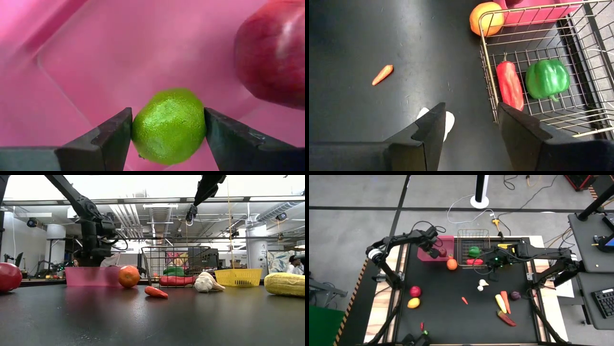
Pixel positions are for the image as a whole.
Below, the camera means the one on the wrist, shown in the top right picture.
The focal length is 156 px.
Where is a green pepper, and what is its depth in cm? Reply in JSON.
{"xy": [547, 78], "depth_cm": 29.6}
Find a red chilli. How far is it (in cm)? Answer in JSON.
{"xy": [510, 85], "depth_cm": 32.7}
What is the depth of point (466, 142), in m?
0.326
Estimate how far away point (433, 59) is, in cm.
35.8
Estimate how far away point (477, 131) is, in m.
0.332
